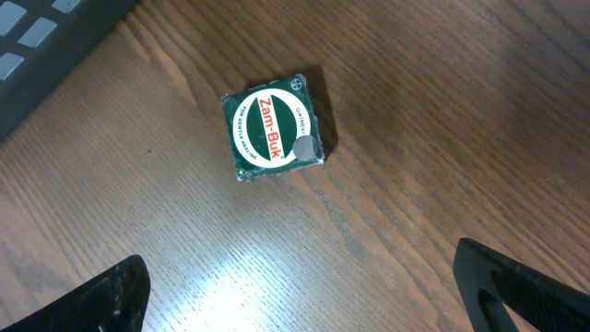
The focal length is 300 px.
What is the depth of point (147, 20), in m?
0.258
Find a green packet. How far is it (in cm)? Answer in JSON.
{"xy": [271, 120], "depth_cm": 21.1}
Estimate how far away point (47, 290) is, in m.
0.263
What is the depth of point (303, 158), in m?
0.204
